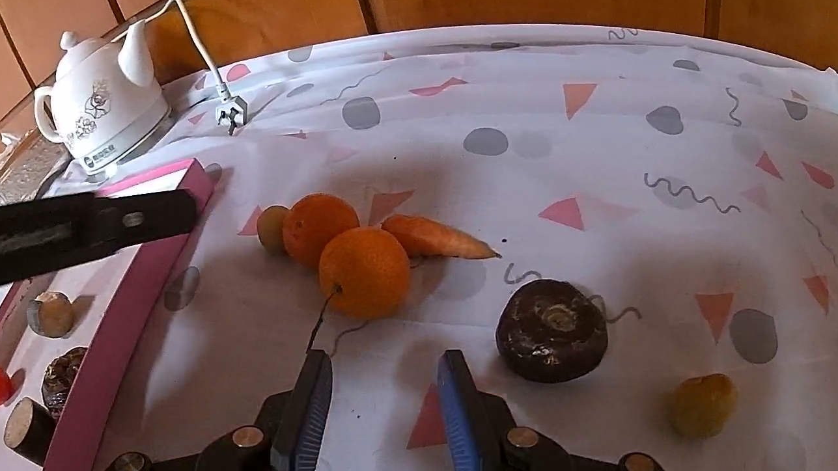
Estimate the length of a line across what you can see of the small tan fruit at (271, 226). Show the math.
True span: about 2.7 cm
Edges: (269, 253), (273, 205)
Span in pixels = sqrt((273 - 269)^2 + (253 - 205)^2) = 48 px
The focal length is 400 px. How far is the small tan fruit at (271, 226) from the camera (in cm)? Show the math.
Depth = focal length * true span / span in pixels = 400 * 2.7 / 48 = 22.5 cm
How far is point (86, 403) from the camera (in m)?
0.15
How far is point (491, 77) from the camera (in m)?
0.32
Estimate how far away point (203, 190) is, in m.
0.27
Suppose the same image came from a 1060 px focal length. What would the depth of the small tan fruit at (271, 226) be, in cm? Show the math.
Depth = focal length * true span / span in pixels = 1060 * 2.7 / 48 = 59.6 cm
